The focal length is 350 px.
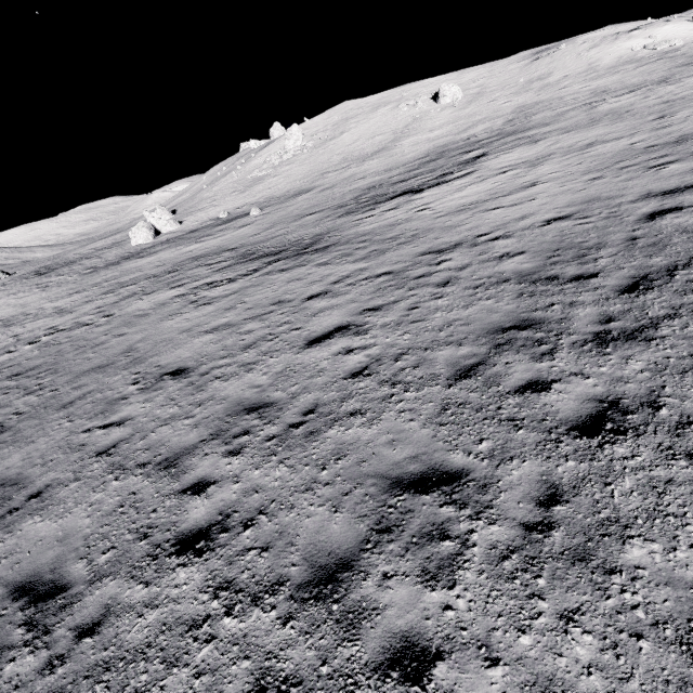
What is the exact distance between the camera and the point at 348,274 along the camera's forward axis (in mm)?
12703

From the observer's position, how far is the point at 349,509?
468 centimetres

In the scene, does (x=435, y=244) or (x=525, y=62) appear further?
(x=525, y=62)

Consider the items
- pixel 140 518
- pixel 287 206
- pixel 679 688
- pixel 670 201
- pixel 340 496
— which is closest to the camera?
pixel 679 688

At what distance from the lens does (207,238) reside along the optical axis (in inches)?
1221

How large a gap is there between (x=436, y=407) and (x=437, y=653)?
327 centimetres

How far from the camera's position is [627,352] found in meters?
5.63

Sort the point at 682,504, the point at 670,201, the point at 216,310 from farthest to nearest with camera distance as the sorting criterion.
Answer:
1. the point at 216,310
2. the point at 670,201
3. the point at 682,504

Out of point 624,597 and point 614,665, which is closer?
point 614,665

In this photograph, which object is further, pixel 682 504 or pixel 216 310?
pixel 216 310

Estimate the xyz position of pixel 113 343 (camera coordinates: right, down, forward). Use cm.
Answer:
(-938, -11, 1392)

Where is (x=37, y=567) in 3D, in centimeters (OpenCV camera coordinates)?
(-481, 344, 539)

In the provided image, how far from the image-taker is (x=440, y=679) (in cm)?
302

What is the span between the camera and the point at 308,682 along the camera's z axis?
327 cm

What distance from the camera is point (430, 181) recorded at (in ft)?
74.0

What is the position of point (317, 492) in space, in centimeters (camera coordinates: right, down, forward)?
(-42, 213, 507)

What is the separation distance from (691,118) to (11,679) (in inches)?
1153

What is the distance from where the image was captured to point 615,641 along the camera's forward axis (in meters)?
2.91

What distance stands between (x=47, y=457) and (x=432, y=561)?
9.06m

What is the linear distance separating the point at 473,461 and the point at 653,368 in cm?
316

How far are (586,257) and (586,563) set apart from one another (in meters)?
7.83

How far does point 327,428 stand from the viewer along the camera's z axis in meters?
6.18

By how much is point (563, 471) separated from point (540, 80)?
5572cm
